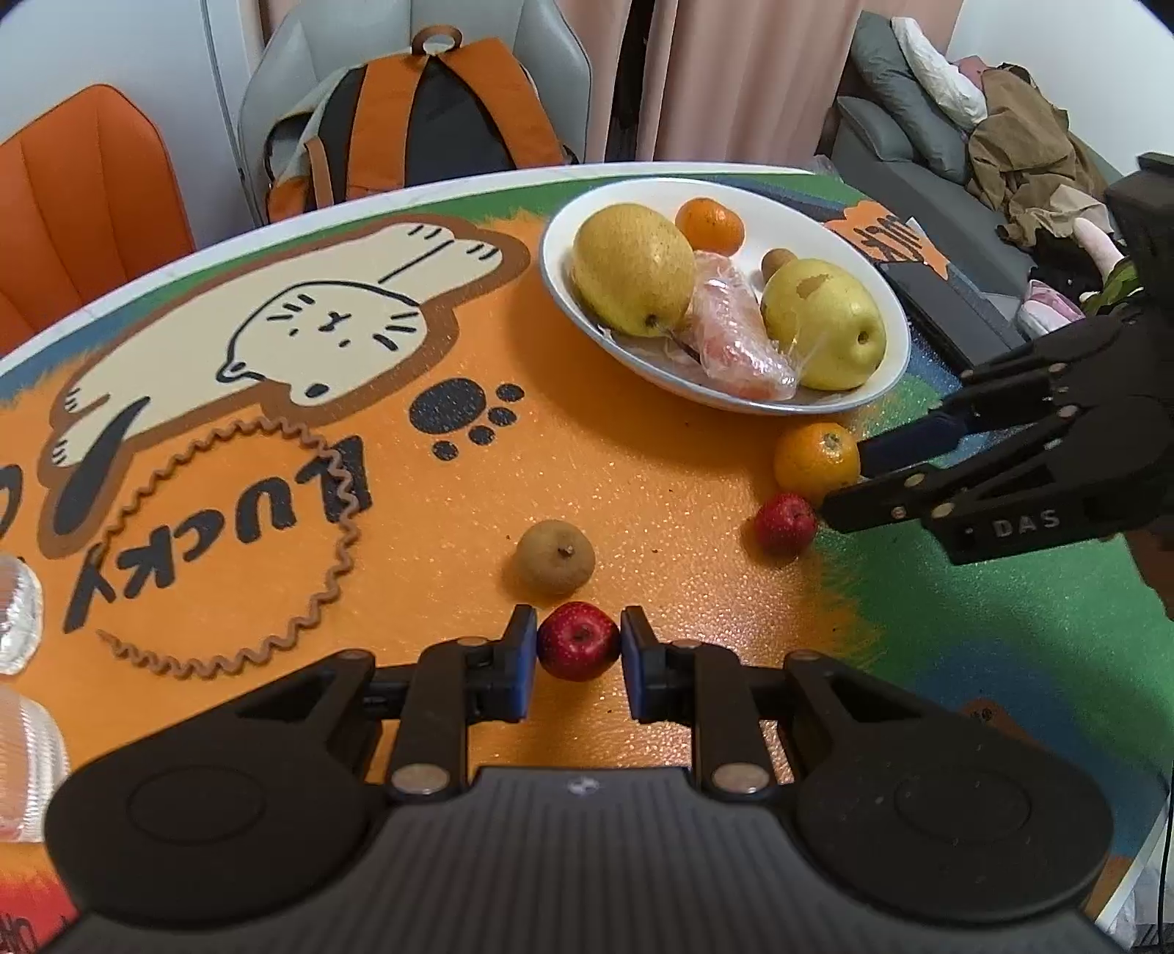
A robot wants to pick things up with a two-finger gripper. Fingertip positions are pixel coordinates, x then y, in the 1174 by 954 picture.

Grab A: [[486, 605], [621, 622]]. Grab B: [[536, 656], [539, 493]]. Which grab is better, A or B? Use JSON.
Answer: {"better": "B", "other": "slips"}

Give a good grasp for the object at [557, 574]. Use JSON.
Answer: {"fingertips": [[487, 564], [619, 574]]}

